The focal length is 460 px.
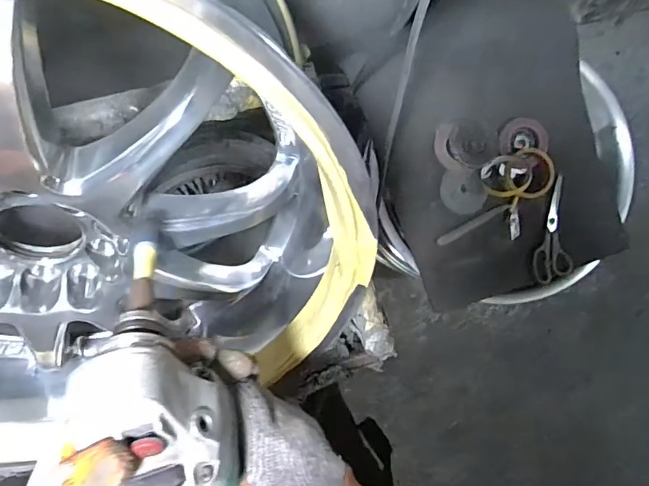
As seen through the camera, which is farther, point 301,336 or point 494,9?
point 494,9

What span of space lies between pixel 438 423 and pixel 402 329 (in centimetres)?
24.5

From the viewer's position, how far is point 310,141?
245 mm

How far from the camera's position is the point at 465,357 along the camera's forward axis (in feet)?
3.88

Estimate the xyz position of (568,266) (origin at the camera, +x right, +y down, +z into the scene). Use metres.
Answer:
(0.425, 0.040, 0.810)

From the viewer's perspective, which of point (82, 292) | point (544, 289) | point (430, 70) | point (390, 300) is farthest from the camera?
point (390, 300)

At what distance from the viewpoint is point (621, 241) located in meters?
0.83

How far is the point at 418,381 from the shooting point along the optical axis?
1.21 meters

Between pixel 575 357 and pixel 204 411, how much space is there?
1.28m

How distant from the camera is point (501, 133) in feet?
2.63

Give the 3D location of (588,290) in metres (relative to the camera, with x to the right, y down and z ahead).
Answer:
(0.668, 0.119, 1.182)

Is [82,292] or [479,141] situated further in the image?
[479,141]

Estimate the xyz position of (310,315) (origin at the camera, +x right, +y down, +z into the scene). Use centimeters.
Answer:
(-1.3, 6.2, 40.1)

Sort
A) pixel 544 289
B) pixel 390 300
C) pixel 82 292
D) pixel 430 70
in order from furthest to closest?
pixel 390 300 > pixel 544 289 > pixel 430 70 > pixel 82 292

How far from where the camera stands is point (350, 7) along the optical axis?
749 mm

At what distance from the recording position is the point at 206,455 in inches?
8.99

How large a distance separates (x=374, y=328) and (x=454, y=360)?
2.556ft

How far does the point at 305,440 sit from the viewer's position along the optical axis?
28.6 centimetres

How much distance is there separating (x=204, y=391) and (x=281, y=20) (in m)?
0.32

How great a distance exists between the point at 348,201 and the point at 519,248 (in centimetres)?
63.6

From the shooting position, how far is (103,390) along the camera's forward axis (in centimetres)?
21.7

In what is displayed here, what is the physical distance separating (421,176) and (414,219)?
7.7cm

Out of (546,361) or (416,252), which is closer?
(416,252)
